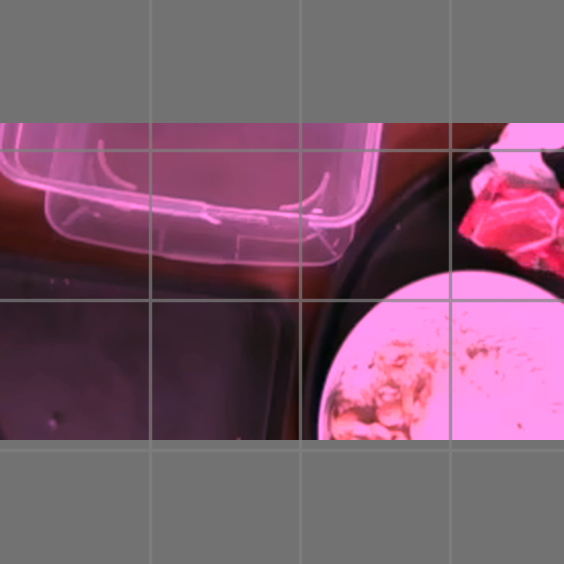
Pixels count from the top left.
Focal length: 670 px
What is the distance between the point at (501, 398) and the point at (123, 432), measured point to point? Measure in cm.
22.8
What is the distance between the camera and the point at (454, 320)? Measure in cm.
41.0
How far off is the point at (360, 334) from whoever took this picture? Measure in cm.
40.1
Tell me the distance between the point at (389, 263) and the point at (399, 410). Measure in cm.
9.1
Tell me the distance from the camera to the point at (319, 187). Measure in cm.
42.6
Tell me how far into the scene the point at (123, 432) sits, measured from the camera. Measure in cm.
41.4
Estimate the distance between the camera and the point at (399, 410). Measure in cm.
39.7
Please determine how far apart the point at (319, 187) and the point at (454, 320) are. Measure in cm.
12.0
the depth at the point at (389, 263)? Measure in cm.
42.2
